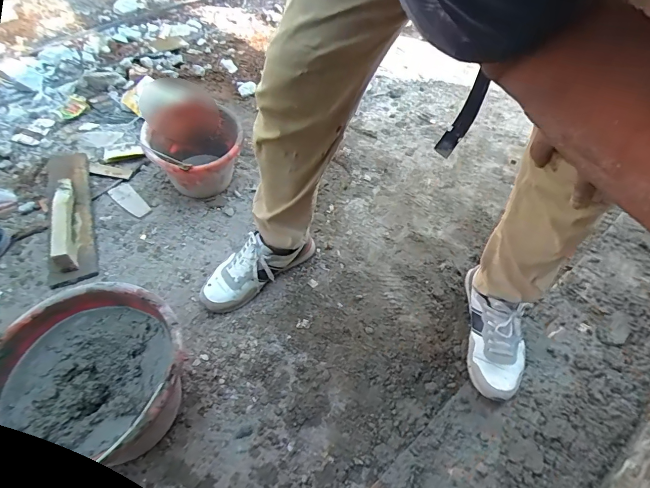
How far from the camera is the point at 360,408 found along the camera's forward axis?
28.88 inches

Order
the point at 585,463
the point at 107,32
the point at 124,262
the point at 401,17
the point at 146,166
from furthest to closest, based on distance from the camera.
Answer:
the point at 107,32 → the point at 146,166 → the point at 124,262 → the point at 585,463 → the point at 401,17

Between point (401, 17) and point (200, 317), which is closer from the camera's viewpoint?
point (401, 17)

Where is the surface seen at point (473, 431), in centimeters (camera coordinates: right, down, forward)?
(27.3, 34.5, 70.5)

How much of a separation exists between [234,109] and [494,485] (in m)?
1.22

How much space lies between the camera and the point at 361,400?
2.433 feet

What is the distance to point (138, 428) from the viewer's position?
0.51 m

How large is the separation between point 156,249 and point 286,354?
42.0 centimetres

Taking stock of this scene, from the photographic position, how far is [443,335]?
2.701 feet

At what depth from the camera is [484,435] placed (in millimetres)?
704

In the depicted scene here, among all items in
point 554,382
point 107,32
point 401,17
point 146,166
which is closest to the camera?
point 401,17

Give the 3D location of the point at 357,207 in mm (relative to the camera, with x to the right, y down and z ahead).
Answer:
(86, -95, 1007)

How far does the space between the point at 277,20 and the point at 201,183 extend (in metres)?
1.16

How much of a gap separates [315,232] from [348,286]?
0.17m

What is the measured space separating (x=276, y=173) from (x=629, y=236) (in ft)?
3.06

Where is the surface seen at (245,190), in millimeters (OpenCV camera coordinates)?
(-216, -144, 1039)

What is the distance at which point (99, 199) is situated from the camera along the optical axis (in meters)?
1.03

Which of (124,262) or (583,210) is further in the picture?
(124,262)

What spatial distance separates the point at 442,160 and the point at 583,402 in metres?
0.67

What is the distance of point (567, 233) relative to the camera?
1.798ft

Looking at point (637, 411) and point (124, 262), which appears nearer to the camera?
point (637, 411)

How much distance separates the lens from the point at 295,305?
0.85 meters

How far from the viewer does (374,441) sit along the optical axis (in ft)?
2.29
